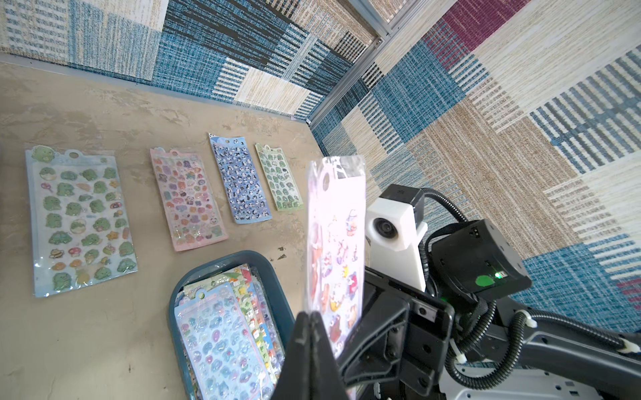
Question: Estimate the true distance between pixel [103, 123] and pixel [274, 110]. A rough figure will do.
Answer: Around 47cm.

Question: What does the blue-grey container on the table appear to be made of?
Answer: Apparently plastic.

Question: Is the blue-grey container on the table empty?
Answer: No, the blue-grey container holds several sticker sheets.

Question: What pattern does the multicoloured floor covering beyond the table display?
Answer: It displays a patchwork of rectangular blocks, some filled with rows of short stripes.

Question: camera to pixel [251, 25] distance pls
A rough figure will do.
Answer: 51cm or so.

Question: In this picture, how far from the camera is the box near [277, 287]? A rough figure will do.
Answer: It's 38cm away.

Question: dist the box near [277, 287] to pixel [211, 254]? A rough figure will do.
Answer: Approximately 13cm.

